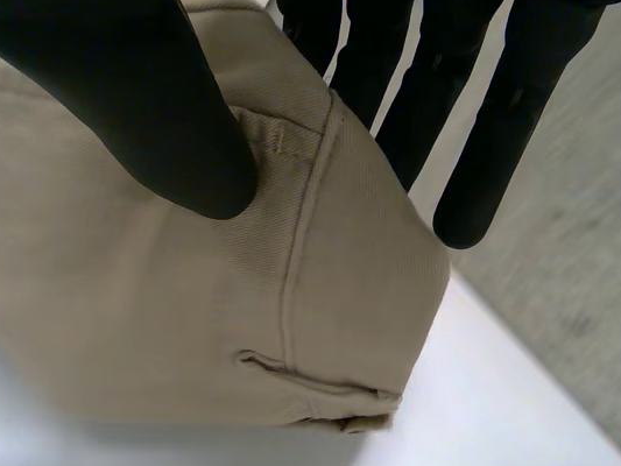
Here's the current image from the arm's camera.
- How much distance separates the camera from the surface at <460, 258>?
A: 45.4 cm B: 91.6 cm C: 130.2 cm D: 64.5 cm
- D
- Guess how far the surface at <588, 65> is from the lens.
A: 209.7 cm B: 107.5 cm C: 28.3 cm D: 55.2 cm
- D
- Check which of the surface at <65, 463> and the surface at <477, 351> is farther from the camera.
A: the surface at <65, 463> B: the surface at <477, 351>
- B
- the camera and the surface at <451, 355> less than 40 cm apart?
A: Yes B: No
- B
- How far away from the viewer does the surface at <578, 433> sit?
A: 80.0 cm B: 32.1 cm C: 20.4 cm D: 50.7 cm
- D
